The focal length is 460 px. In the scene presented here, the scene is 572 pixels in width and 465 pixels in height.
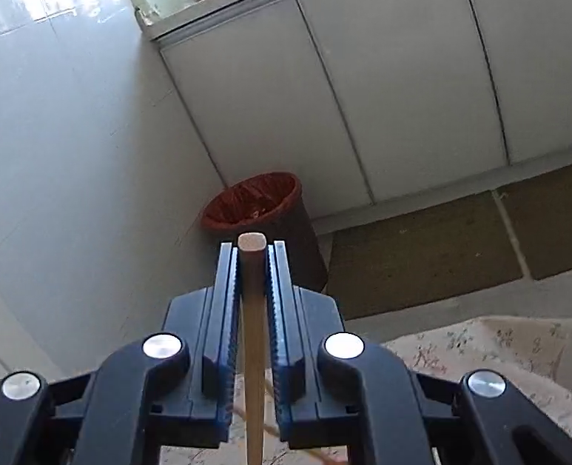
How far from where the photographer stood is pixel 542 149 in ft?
3.64

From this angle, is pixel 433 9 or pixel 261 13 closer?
pixel 433 9

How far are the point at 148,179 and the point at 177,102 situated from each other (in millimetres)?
286

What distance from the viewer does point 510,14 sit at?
912 millimetres

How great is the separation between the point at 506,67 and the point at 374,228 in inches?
23.30

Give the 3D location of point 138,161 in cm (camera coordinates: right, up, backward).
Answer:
(-33.0, 15.4, -97.4)

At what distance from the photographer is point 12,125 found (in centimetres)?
65.2

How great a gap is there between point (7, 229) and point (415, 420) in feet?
2.34

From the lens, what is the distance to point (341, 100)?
112.5 centimetres

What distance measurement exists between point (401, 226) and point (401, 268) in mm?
173

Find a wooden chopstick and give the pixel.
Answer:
[253,397]

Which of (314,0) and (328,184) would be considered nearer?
(314,0)

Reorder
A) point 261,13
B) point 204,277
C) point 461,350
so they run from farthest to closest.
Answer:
point 204,277 → point 261,13 → point 461,350

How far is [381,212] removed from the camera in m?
1.32

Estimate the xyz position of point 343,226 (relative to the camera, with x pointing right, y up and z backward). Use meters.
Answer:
(0.174, 0.017, -1.380)

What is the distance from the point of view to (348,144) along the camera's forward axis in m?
1.20

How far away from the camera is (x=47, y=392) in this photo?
0.230 ft

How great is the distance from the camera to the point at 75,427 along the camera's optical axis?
70 millimetres
